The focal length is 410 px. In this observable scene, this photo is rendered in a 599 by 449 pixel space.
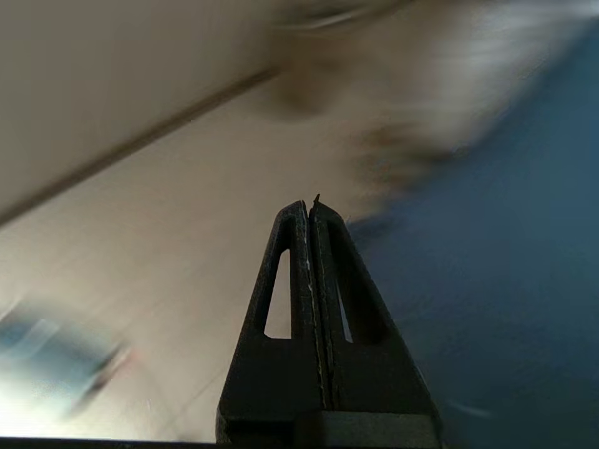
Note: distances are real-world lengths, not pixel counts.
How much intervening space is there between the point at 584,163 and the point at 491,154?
0.074 m

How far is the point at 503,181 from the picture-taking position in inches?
14.58

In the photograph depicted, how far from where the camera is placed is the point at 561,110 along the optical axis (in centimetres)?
38.6

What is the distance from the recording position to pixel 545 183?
362mm

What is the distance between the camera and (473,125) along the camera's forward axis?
40.7 centimetres

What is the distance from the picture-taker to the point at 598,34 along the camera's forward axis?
0.438 meters

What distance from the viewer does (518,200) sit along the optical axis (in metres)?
0.363

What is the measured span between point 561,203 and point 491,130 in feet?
0.289

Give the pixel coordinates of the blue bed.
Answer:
[526,281]

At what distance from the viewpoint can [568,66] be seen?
1.348 feet

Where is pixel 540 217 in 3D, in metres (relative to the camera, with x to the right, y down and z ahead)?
(0.202, -0.005, 0.357)

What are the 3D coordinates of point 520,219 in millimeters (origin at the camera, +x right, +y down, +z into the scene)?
(187, -4, 360)

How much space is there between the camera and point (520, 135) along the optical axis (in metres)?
0.377
